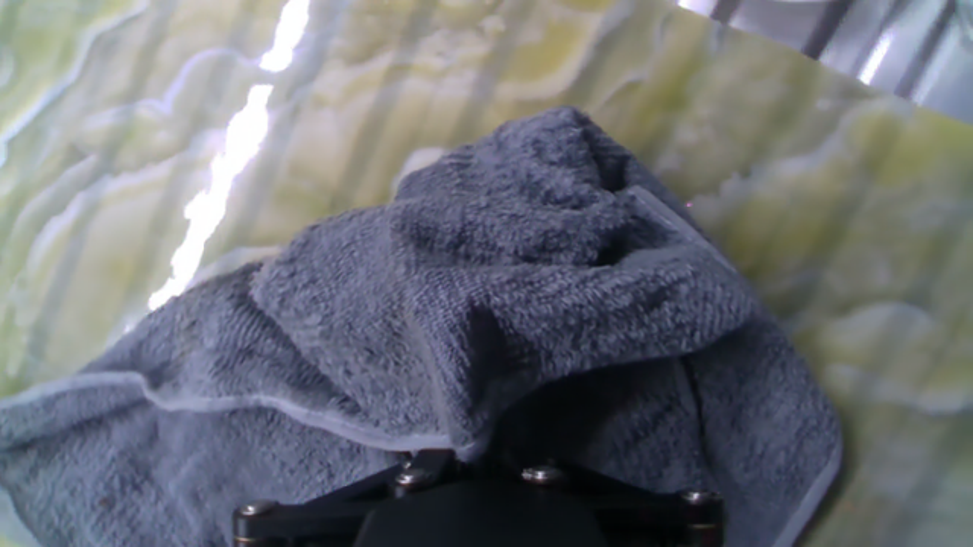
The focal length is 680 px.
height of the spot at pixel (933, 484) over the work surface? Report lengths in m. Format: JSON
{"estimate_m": 0.000}
